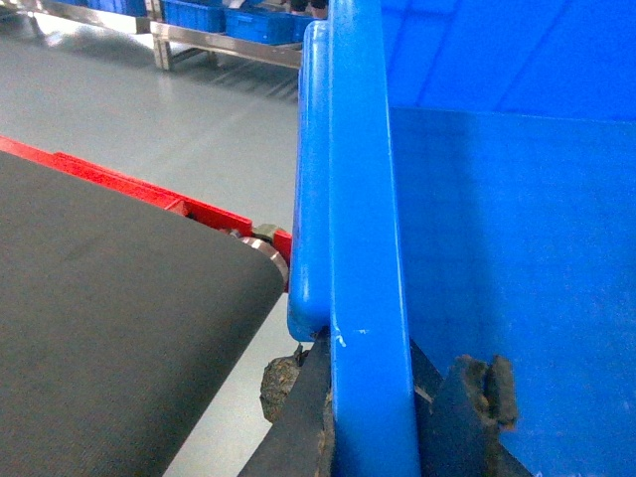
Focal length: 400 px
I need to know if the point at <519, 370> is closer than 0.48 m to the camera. yep
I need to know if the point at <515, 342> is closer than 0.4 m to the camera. yep
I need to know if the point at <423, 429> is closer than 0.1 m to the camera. yep
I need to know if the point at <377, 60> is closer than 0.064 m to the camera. nope
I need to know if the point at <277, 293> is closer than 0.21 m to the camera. nope
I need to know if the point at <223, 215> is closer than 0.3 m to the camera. nope
